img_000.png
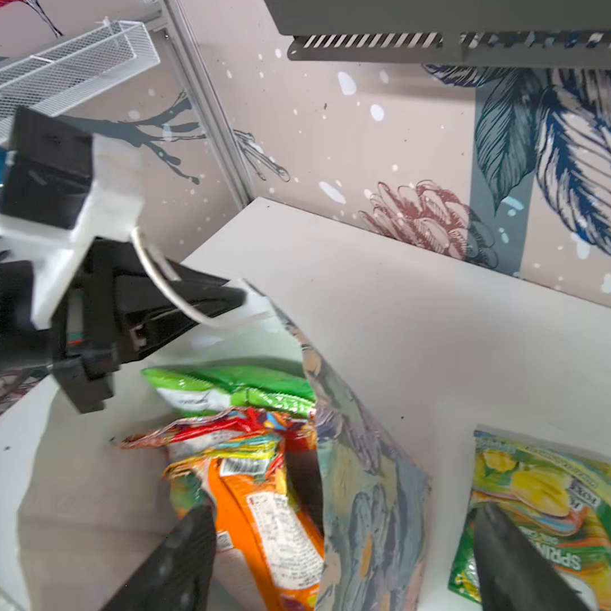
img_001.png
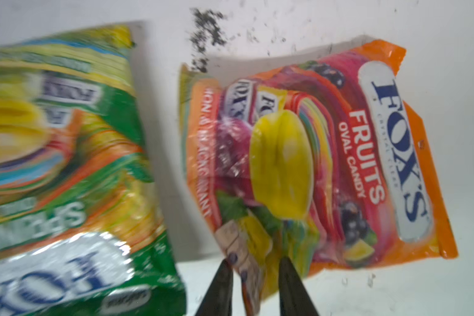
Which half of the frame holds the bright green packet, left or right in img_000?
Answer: left
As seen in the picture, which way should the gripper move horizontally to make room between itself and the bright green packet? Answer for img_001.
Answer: right
